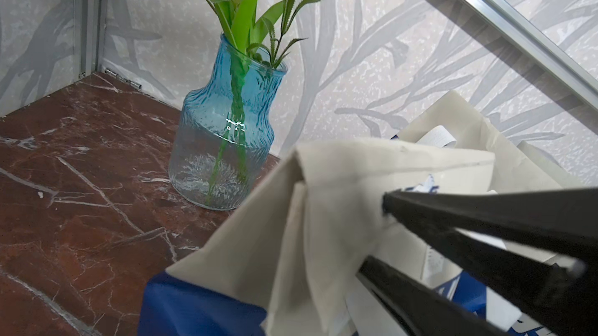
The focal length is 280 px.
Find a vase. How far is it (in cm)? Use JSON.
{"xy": [223, 136], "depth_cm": 33.9}
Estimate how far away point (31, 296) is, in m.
0.23
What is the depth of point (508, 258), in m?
0.10
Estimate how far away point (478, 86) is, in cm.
55.3
